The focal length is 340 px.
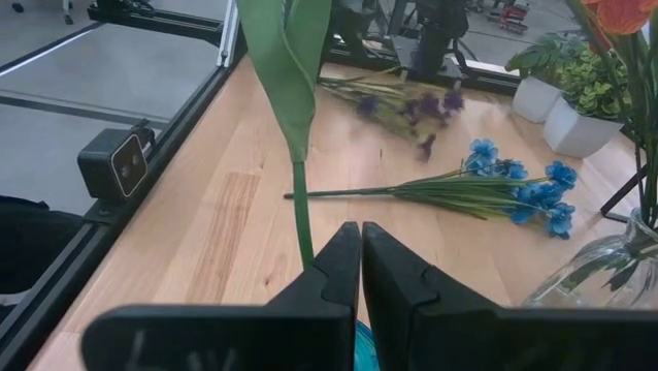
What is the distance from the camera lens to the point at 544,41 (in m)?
0.525

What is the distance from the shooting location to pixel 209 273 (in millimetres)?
256

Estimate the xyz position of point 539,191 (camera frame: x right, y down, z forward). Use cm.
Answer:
(23.0, 0.7, 36.1)

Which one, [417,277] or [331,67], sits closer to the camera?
[417,277]

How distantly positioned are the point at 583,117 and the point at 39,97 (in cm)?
232.7

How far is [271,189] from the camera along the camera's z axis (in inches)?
13.37

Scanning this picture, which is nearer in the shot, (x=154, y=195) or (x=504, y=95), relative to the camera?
(x=154, y=195)

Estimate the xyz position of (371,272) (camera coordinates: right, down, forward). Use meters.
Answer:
(0.011, 0.023, 0.090)

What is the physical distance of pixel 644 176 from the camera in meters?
0.204

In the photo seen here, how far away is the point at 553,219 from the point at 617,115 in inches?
8.86

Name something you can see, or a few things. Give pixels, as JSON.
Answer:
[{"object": "green leafy stem", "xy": [298, 211]}]

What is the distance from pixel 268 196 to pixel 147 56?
2533 millimetres

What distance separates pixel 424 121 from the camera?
0.517m

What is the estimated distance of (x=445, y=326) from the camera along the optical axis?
0.164 ft

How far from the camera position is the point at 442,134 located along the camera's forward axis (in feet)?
1.613

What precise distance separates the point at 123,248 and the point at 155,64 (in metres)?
2.423

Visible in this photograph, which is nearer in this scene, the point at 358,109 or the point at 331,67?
the point at 358,109

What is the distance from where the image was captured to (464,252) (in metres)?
0.317
